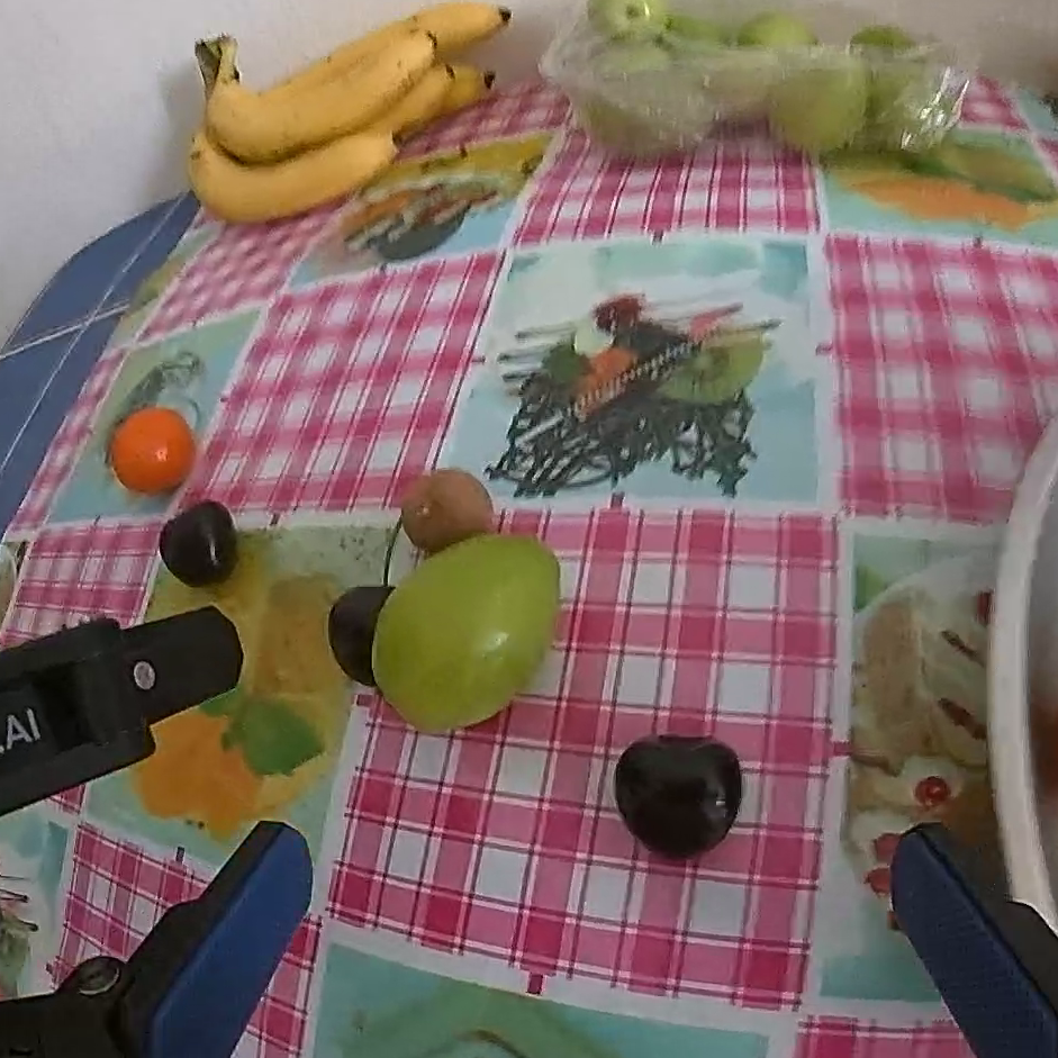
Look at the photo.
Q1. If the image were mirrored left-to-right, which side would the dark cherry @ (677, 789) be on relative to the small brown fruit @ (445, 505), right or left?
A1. left

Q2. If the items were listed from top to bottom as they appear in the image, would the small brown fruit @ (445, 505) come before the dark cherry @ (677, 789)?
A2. yes

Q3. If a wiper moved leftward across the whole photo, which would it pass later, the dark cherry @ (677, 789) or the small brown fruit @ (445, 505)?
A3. the small brown fruit

